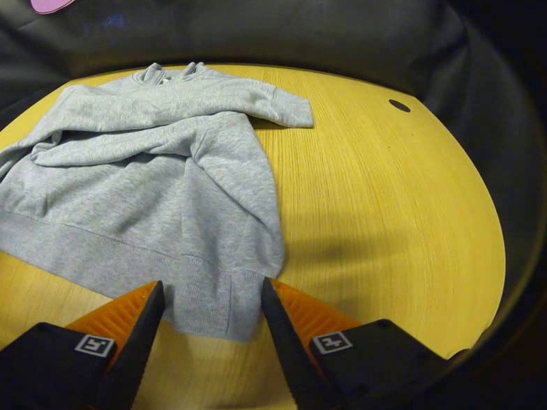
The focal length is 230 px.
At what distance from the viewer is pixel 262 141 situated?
9.91 inches

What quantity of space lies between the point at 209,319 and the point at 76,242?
13.2 cm

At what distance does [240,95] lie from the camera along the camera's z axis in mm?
256

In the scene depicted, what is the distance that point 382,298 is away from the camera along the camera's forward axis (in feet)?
0.506

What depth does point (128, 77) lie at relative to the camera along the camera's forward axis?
334 millimetres

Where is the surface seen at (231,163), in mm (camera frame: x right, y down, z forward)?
(-39, -45, 209)

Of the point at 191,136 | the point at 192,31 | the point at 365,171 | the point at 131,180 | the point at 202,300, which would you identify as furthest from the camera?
the point at 192,31

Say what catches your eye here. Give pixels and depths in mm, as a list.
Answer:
- table (393, 216): 208 mm

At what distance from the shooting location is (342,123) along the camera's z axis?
307mm

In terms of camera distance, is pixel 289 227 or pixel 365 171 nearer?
pixel 289 227

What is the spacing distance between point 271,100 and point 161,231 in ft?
0.833

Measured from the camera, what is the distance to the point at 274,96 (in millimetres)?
305

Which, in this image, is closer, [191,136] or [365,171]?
[191,136]

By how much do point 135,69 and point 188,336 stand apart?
70.4 centimetres

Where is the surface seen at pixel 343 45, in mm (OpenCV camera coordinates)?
(223, -449, 423)

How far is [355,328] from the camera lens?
82 mm

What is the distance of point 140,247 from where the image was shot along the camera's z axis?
0.147 meters

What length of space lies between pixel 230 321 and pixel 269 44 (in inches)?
24.11
